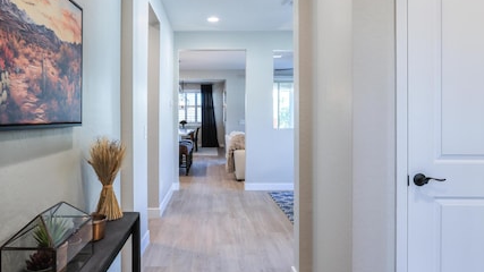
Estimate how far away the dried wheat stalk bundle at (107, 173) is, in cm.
165.5
